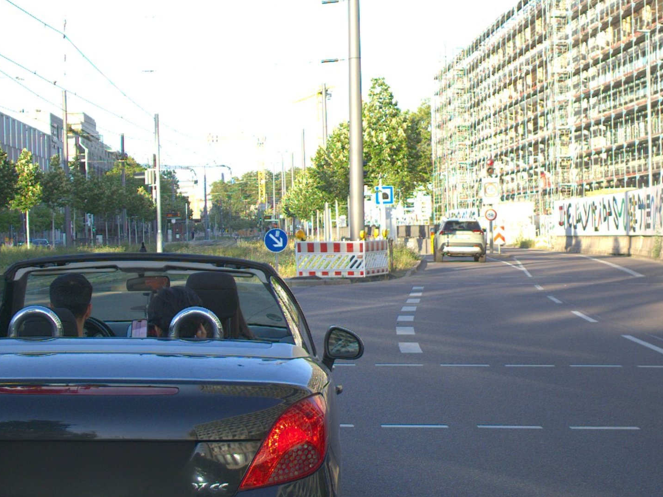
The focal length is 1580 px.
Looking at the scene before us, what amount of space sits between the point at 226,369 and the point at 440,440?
5.90 metres

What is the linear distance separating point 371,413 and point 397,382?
8.42 feet

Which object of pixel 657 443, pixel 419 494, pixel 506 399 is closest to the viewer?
pixel 419 494

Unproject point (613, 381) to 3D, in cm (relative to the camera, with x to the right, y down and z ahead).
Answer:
(273, 128, 1536)

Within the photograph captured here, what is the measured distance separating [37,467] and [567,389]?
10.2m

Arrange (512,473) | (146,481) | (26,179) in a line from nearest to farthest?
(146,481) → (512,473) → (26,179)

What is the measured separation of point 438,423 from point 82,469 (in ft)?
24.4

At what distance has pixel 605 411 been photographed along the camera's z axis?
513 inches

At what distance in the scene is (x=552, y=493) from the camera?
9020 millimetres

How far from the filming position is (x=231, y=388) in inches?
199

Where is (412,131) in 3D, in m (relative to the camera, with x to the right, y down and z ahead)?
(2.39, -3.42, 46.69)

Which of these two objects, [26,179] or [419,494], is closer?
[419,494]

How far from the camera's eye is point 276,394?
5.07 metres

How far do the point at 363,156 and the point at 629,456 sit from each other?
36.8 metres

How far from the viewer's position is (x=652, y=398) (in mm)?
13878

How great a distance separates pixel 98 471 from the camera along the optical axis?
4.88 meters

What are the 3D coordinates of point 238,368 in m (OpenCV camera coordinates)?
(-0.32, 0.41, 5.36)

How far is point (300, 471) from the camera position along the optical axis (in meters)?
5.03

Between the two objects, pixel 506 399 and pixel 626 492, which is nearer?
pixel 626 492

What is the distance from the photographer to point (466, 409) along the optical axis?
1301 centimetres

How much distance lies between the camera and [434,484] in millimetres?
9262

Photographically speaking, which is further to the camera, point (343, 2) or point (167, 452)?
point (343, 2)

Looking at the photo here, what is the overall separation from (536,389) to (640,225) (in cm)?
6011
